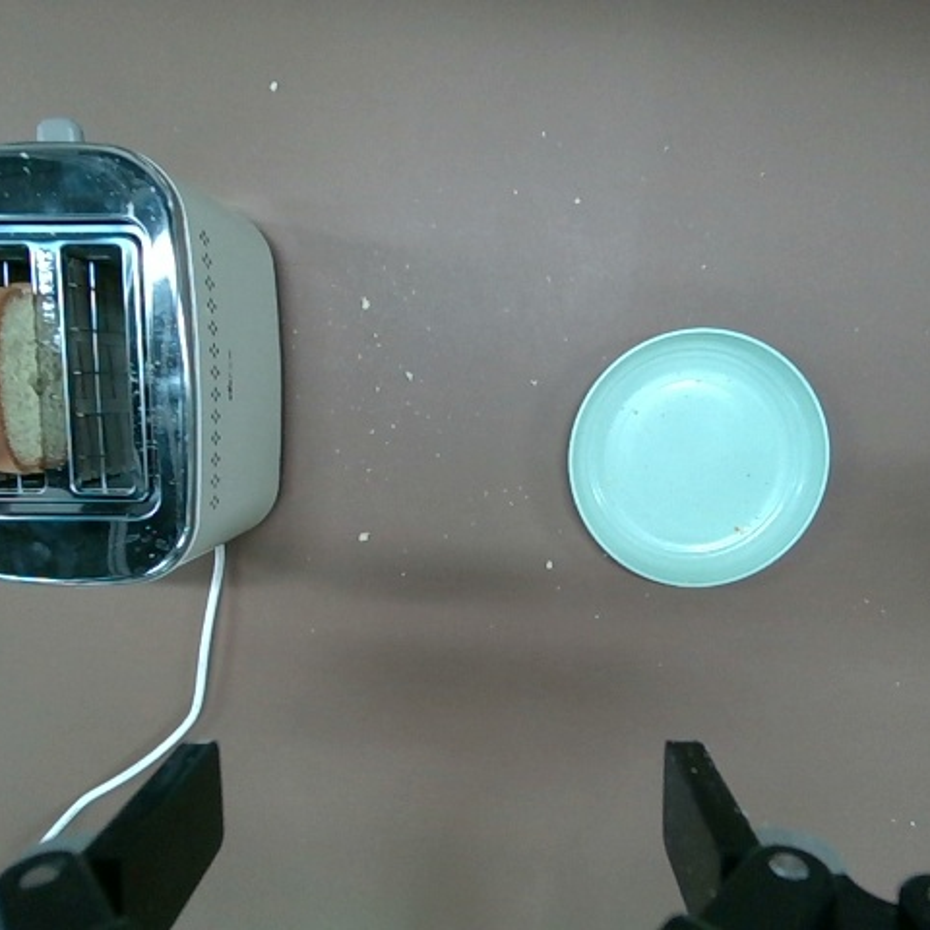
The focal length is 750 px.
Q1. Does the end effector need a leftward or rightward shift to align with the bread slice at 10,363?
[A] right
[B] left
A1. B

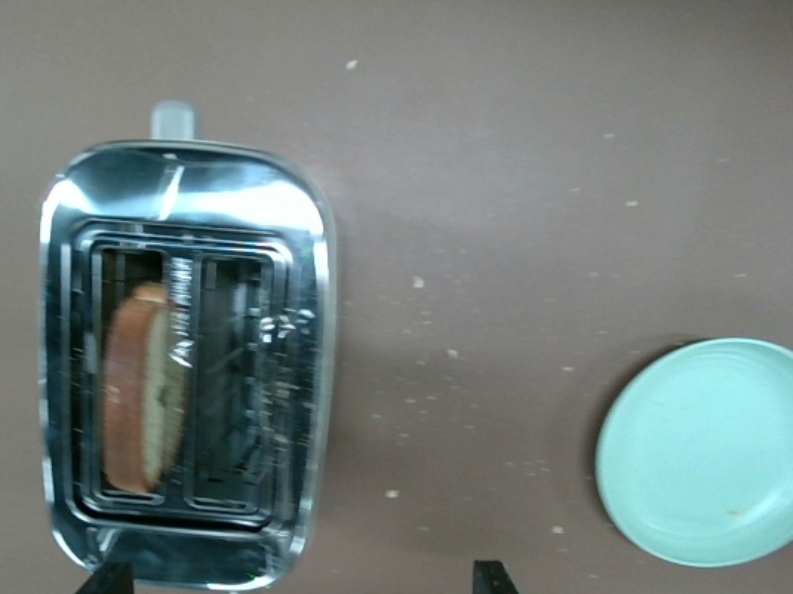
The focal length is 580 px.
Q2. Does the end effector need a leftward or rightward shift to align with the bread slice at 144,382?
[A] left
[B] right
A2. A

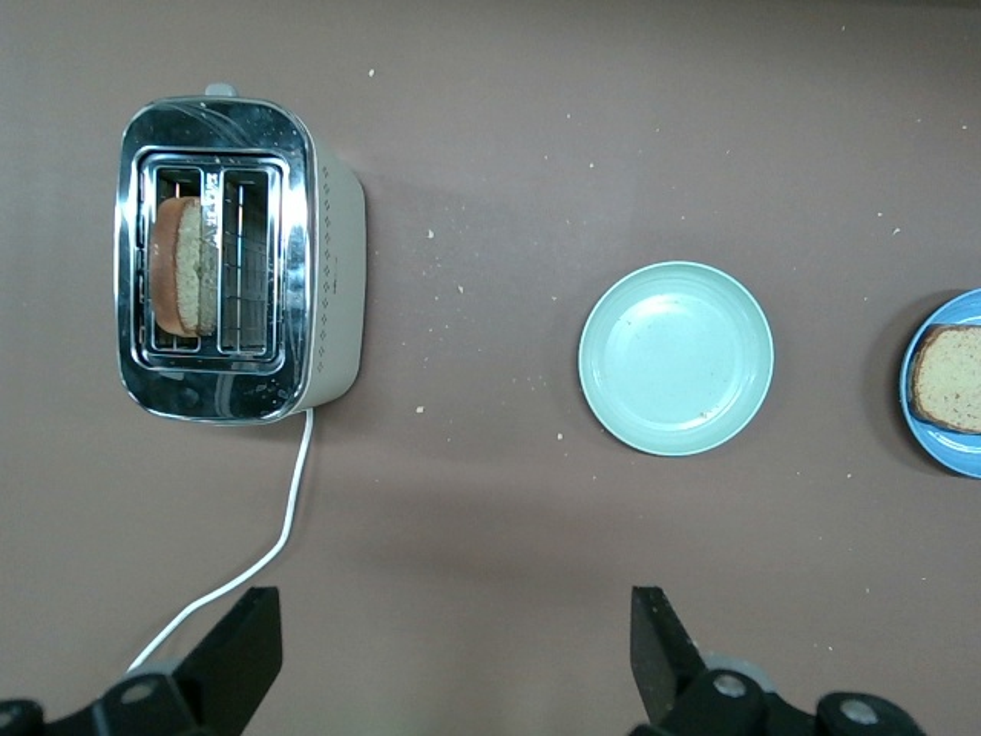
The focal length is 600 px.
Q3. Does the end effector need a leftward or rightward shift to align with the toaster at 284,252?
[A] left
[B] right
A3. A

